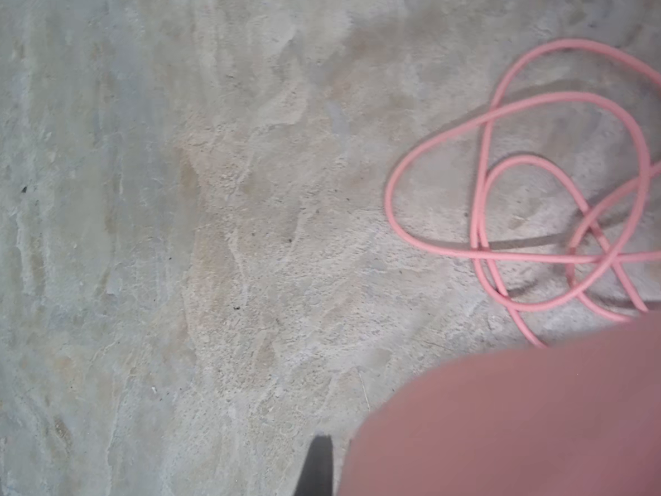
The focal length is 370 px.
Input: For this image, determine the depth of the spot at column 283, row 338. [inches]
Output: Approx. 9.8 inches
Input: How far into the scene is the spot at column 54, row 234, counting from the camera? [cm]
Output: Approx. 29.7 centimeters
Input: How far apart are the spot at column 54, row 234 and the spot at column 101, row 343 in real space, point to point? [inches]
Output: Approx. 3.5 inches
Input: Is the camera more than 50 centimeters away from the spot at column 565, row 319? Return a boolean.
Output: False
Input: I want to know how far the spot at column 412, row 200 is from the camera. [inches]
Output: Approx. 8.8 inches
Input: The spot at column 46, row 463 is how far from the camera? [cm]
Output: Approx. 30.6 centimeters
